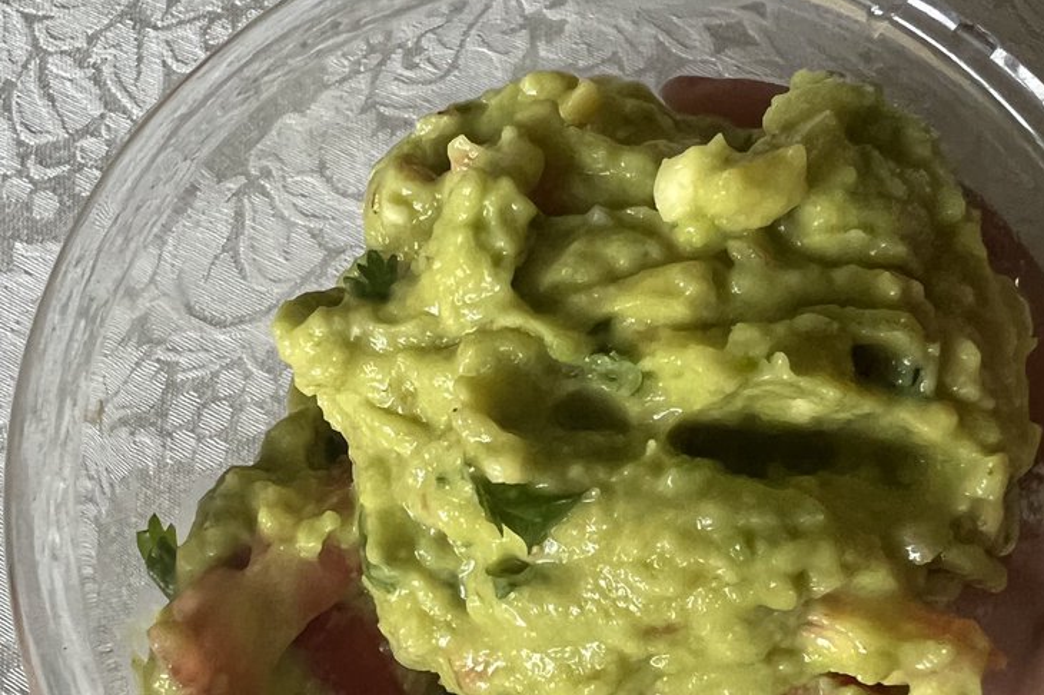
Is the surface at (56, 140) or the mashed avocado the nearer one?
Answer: The mashed avocado.
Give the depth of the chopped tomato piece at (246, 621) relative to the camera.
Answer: 244 millimetres.
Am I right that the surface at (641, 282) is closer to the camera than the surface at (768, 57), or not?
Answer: Yep.
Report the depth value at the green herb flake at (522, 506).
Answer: 222 millimetres.
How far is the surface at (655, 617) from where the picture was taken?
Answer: 223 millimetres.
